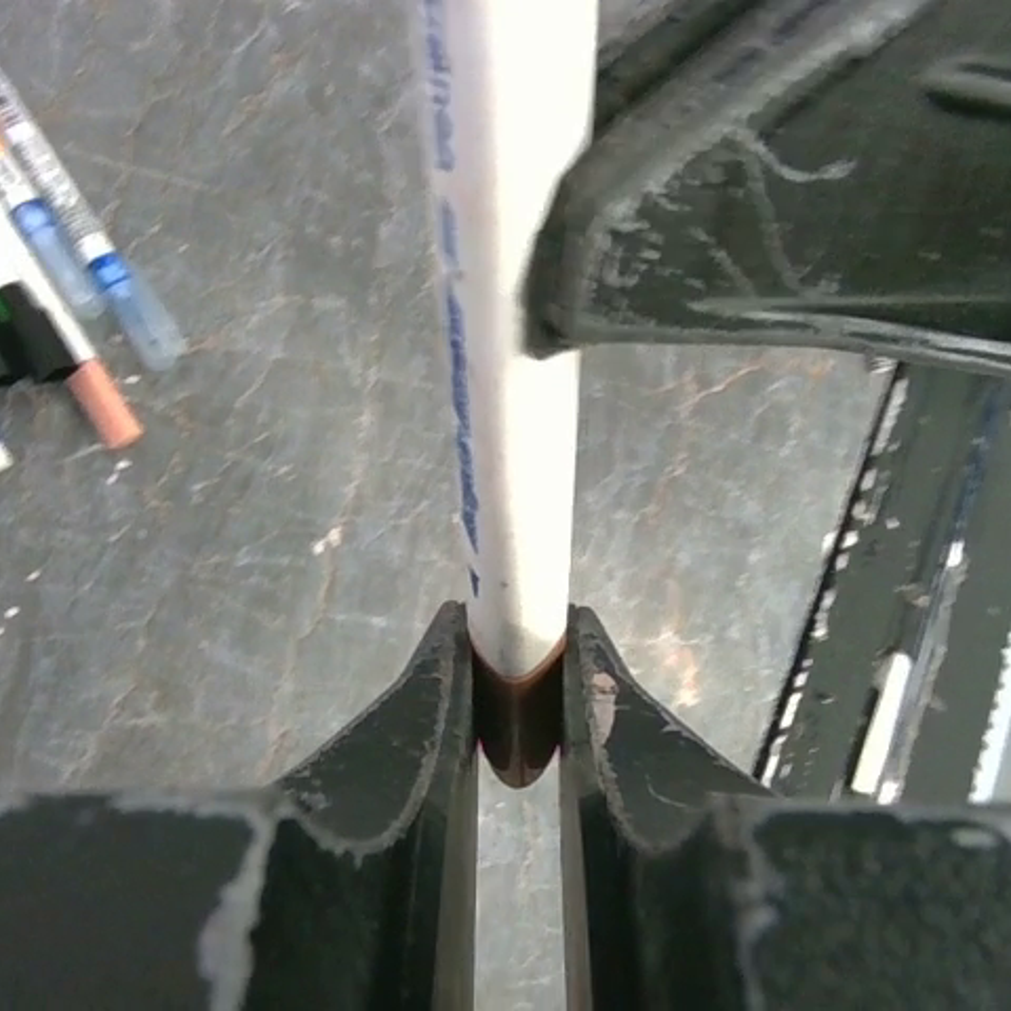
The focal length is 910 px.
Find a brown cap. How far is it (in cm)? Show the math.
Pixel: (93, 388)
Edge pixels: (78, 366), (130, 444)
Apparent size = sqrt((130 - 78)^2 + (444 - 366)^2) = 94 px
Physical size: about 3.1 cm
Distance from the camera = focal length * physical size / apparent size = 910 * 3.1 / 94 = 30.0 cm
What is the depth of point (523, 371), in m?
0.08
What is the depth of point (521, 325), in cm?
7.3
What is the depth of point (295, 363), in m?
0.35
